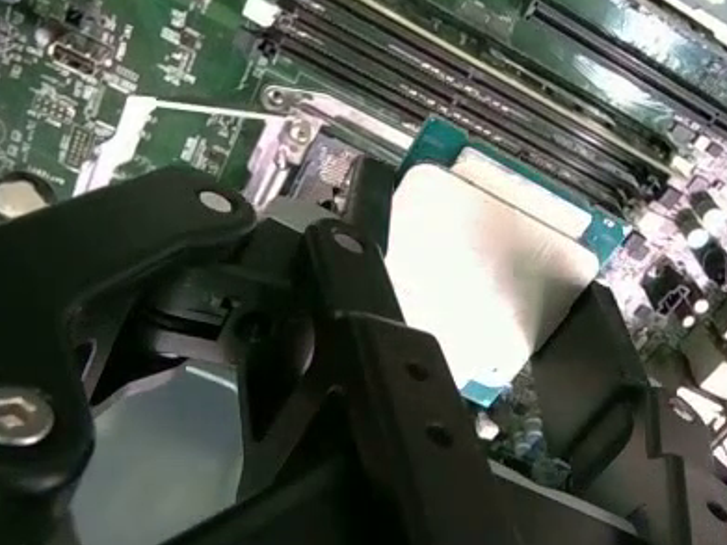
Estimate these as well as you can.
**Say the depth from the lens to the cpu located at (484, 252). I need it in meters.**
around 0.140 m

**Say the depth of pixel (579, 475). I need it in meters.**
around 0.121 m

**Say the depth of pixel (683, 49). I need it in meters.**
around 0.240 m

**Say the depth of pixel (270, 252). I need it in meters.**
around 0.111 m

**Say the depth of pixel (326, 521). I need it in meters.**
around 0.071 m

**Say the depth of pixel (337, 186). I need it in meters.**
around 0.269 m

